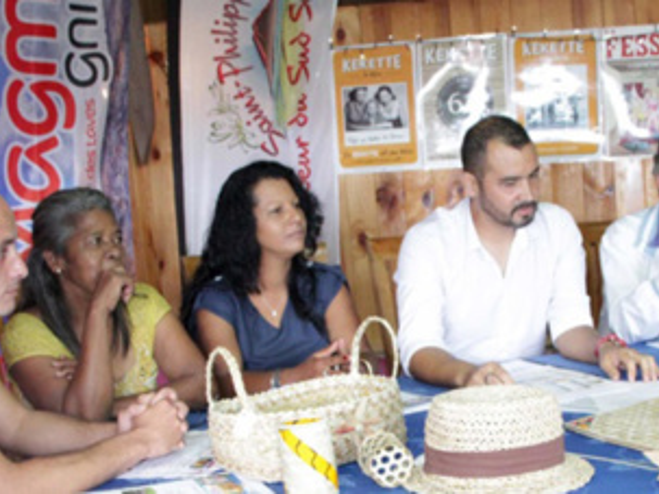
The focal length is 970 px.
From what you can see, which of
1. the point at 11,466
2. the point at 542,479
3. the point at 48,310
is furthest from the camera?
the point at 48,310

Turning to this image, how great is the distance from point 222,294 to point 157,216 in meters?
1.64

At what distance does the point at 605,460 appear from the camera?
154cm

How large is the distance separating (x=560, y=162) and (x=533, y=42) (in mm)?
498

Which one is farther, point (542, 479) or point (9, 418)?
point (9, 418)

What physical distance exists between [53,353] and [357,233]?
1813 mm

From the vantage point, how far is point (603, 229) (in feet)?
11.0

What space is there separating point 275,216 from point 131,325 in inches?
19.5

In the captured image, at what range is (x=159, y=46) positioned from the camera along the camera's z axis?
4.26 metres

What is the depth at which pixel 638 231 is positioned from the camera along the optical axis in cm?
300

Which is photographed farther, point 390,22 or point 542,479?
point 390,22

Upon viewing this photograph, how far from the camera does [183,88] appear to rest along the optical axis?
3.88m

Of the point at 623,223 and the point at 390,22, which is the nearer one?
the point at 623,223

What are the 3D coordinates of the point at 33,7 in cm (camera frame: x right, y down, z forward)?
(-85, -69, 293)

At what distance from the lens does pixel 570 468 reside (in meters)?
1.45

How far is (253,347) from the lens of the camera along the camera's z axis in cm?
282

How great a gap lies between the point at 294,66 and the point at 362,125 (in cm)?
37

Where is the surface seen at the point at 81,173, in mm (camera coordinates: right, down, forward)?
(-757, -228, 3095)

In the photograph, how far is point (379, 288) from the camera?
3236mm

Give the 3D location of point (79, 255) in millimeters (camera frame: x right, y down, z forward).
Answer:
(-633, 22, 2565)

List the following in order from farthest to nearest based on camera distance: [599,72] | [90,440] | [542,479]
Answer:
[599,72] → [90,440] → [542,479]

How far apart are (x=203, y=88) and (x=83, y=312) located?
1.47 meters

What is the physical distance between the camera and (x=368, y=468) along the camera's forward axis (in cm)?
152
